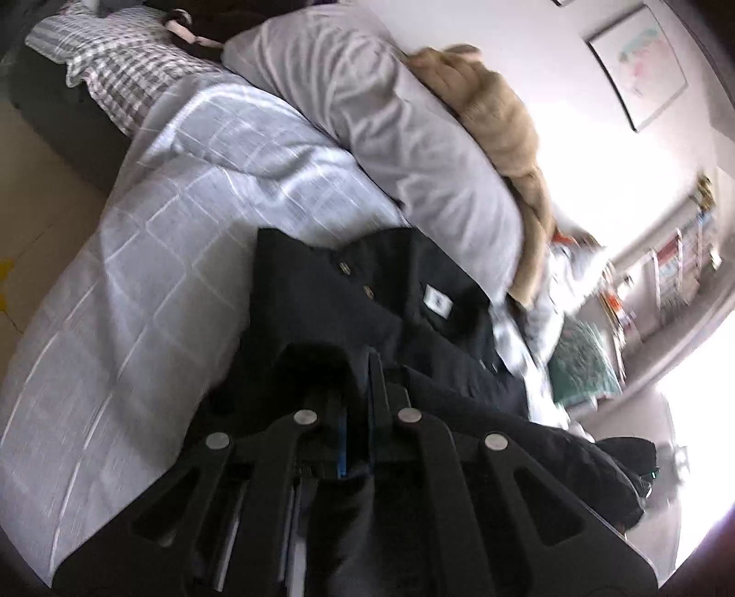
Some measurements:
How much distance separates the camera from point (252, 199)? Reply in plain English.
The range from the camera to point (252, 199) is 33.5 cm.

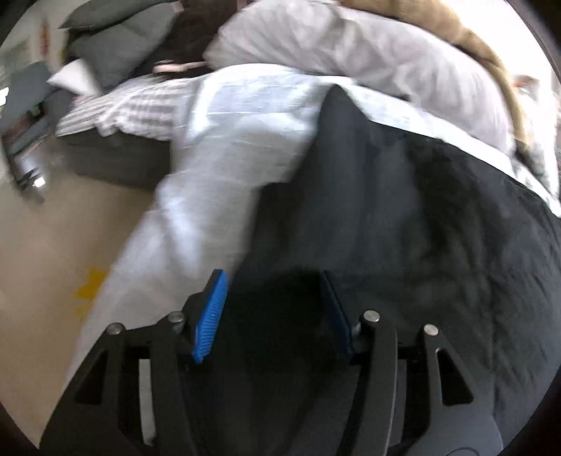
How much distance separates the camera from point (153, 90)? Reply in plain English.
The range from the camera to point (153, 90) is 41.7 cm.

